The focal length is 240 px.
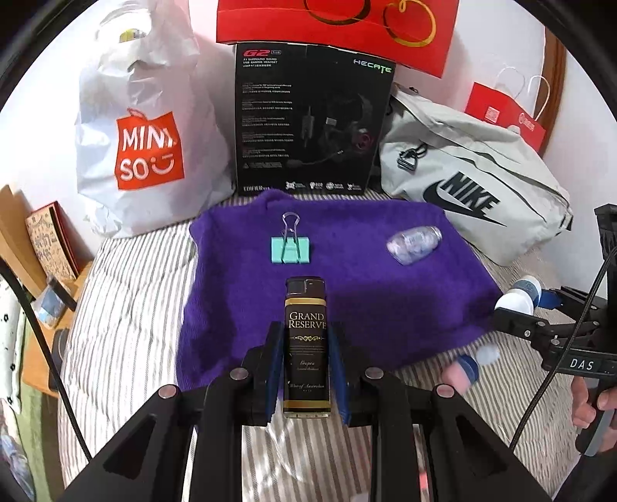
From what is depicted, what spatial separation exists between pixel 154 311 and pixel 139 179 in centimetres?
14.5

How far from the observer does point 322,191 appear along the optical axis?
0.364 meters

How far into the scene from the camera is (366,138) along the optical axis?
300 mm

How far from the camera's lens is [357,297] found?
0.240 meters

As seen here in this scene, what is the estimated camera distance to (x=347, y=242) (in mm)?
292

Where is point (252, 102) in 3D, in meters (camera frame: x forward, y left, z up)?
(0.237, 0.066, 0.206)

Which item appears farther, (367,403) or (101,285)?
(101,285)

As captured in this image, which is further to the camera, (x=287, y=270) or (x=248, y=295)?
(x=287, y=270)

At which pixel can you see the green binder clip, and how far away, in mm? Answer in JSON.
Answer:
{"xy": [290, 250], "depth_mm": 257}

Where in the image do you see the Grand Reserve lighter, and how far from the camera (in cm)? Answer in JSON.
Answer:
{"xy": [307, 347], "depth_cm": 11.1}

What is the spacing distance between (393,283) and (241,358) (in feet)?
0.585

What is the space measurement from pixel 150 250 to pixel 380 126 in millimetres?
362

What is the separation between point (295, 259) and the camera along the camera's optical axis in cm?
25.9

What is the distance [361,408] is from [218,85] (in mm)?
340

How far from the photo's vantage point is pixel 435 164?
29.9 centimetres

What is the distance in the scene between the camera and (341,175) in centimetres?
34.5

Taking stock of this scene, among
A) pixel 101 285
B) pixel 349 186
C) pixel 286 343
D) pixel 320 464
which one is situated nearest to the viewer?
pixel 286 343

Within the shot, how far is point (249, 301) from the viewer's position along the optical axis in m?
0.224

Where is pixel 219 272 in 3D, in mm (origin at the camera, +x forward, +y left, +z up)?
(229, 86, -4)
